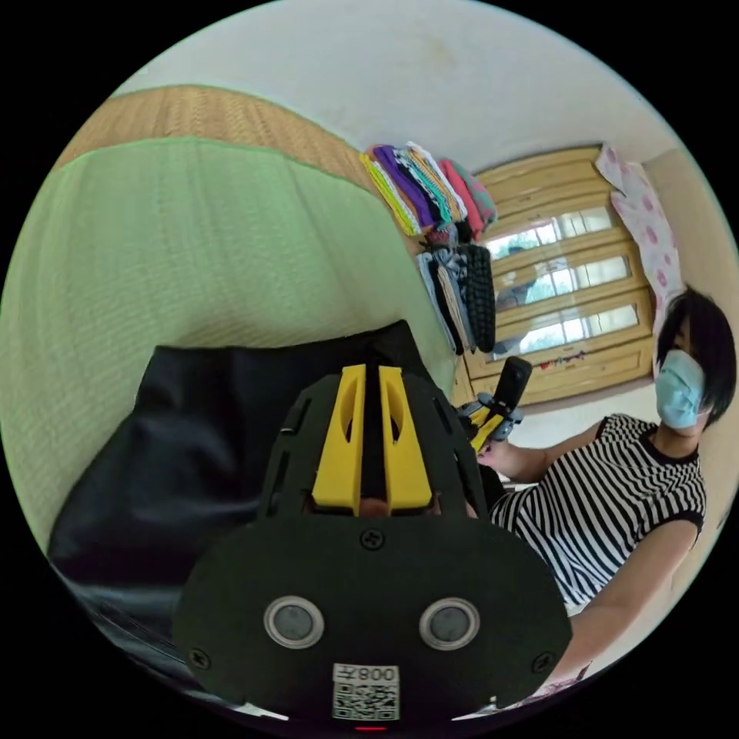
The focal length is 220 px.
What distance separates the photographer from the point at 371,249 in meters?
0.500

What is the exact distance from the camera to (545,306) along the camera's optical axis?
1358mm

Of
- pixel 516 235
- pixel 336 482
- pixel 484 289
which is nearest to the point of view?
pixel 336 482

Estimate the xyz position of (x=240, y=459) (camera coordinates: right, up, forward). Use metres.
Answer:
(-0.131, -0.079, 0.181)

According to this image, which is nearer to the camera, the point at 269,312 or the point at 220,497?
the point at 220,497

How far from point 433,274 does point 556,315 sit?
1346 millimetres

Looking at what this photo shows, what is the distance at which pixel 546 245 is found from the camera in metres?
1.120

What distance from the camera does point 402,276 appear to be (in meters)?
0.623

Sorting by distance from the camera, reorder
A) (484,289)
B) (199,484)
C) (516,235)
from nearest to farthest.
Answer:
(199,484) → (484,289) → (516,235)

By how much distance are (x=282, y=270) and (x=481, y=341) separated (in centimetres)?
79.3

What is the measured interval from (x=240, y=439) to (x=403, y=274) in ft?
2.072

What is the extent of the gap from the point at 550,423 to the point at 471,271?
1.904m

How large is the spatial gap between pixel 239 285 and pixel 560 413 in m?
2.412

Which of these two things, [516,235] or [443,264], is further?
[516,235]

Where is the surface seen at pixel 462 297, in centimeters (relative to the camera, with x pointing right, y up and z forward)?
(33.7, 31.1, 76.7)

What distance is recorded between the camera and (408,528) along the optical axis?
1.96 inches

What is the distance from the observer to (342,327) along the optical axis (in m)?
0.357

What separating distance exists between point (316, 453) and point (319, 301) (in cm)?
29.3

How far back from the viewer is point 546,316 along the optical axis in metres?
1.388

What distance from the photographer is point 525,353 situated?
5.420ft

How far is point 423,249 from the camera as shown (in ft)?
2.707

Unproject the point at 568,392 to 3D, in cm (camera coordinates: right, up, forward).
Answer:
(180.3, -12.7, 154.3)
